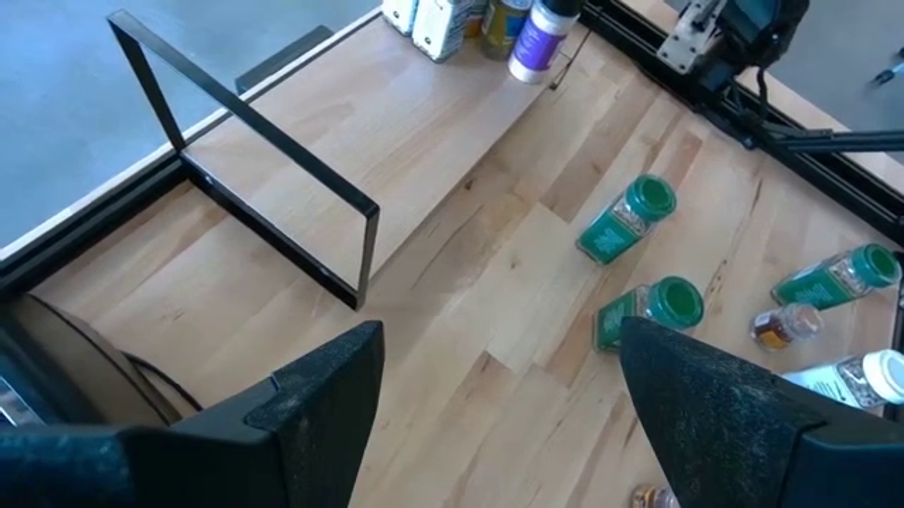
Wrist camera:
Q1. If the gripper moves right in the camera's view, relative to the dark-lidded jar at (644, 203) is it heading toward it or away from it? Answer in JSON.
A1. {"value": "toward it"}

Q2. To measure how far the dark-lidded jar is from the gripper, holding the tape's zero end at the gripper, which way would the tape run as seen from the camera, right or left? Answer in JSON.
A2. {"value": "right"}

